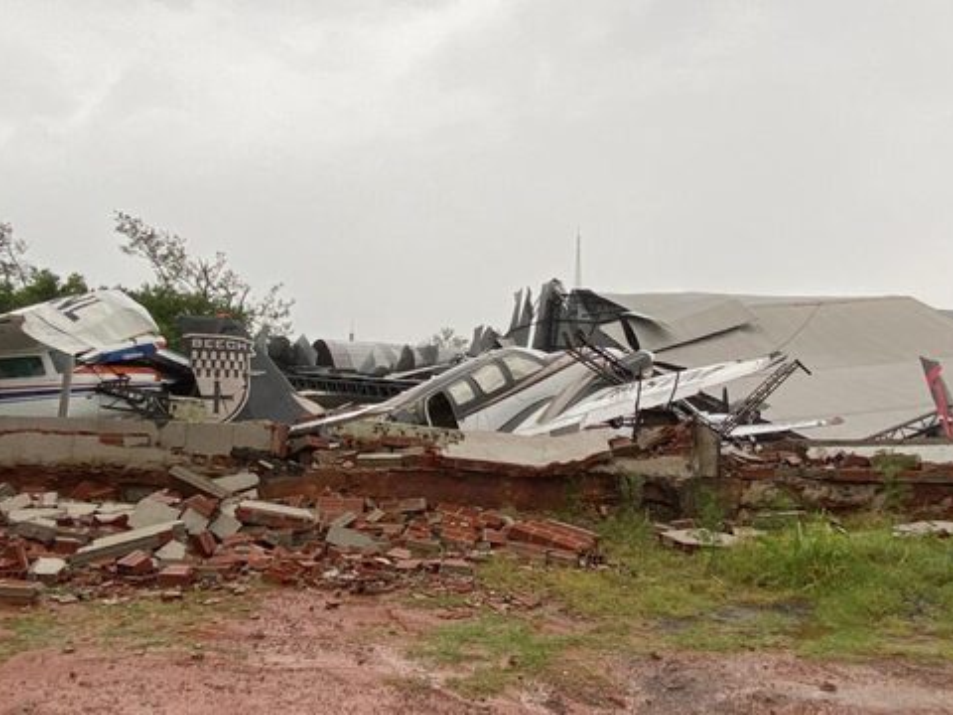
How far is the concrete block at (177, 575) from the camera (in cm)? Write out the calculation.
Edges: (156, 575), (194, 575)
Actual size ≈ 22.9 cm
Apparent size = 194 − 156 = 38 px
Focal length ≈ 1020 px
Distance from the camera = focal length × actual size / apparent size = 1020 × 22.9 / 38 = 614.7 cm
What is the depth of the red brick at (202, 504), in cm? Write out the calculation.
Edges: (188, 498), (217, 511)
Actual size ≈ 24.5 cm
Apparent size = √((217 − 188)² + (511 − 498)²) = 32 px
Distance from the camera = focal length × actual size / apparent size = 1020 × 24.5 / 32 = 780.9 cm
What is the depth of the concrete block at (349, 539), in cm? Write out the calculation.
Edges: (325, 536), (379, 545)
Actual size ≈ 40.2 cm
Apparent size = √((379 − 325)² + (545 − 536)²) = 55 px
Distance from the camera = focal length × actual size / apparent size = 1020 × 40.2 / 55 = 745.5 cm
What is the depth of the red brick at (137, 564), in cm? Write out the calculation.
Edges: (116, 562), (154, 562)
Actual size ≈ 23.7 cm
Apparent size = 154 − 116 = 38 px
Distance from the camera = focal length × actual size / apparent size = 1020 × 23.7 / 38 = 636.2 cm
